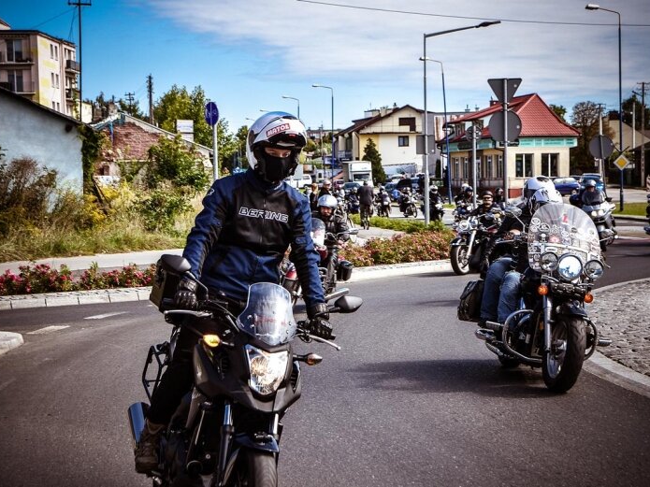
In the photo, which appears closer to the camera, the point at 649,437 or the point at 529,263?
the point at 649,437

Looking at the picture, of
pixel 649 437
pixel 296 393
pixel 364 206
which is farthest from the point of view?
pixel 364 206

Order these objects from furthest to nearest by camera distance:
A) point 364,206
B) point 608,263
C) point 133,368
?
1. point 364,206
2. point 608,263
3. point 133,368

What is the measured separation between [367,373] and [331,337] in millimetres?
3682

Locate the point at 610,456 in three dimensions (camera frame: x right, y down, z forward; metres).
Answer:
(1.78, 1.33, 4.98)

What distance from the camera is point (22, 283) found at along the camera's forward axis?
13390mm

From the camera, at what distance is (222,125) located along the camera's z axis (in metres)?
47.5

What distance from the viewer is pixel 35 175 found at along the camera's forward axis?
22.0 m

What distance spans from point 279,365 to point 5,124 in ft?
72.4

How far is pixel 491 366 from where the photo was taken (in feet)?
25.3

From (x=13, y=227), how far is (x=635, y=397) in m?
16.7

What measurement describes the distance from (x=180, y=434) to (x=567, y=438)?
9.32 ft

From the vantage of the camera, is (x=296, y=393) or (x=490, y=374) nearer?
(x=296, y=393)

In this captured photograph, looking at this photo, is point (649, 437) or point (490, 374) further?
point (490, 374)

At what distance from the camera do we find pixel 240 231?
158 inches

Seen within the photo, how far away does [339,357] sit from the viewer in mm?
8204

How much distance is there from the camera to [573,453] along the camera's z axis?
5035 millimetres

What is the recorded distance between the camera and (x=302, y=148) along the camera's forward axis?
411 centimetres

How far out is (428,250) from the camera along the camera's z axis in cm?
1857

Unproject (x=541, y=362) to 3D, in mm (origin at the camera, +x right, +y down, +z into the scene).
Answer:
(1832, 1007, 6755)

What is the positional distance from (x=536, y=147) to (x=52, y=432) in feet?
232

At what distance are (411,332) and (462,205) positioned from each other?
13841 mm

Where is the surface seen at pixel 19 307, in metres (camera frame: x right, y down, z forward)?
(-4.89, 1.02, 12.69)
